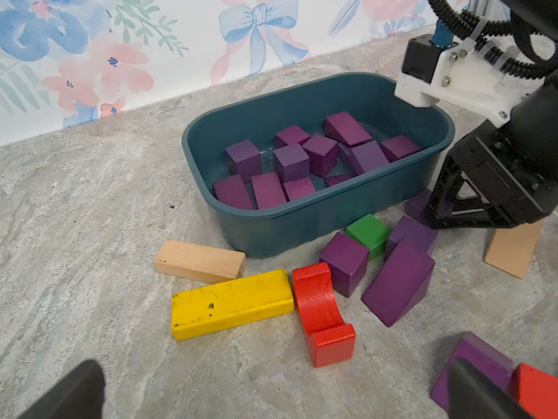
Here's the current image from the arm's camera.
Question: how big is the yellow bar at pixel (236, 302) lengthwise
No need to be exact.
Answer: Looks like 9 cm.

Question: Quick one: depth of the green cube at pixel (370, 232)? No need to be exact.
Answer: About 31 cm from the camera.

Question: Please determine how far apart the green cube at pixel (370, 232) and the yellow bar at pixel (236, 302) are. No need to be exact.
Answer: My estimate is 13 cm.

